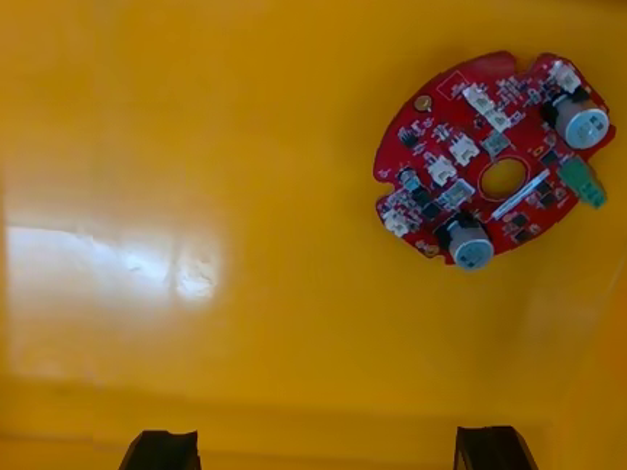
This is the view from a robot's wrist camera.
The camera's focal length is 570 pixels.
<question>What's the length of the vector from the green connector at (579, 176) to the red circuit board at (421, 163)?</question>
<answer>6.2 cm.</answer>
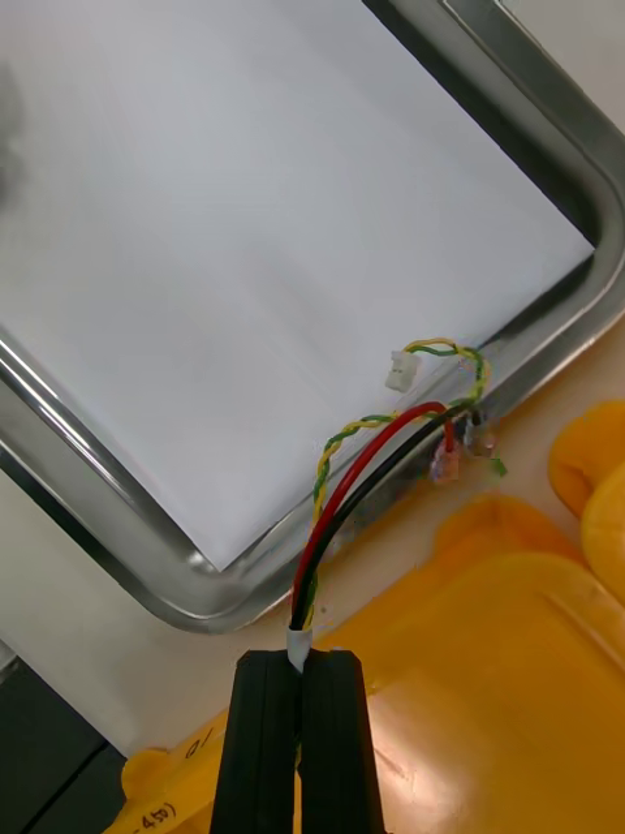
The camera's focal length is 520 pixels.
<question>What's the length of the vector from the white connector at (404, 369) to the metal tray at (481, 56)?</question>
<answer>10.9 cm.</answer>
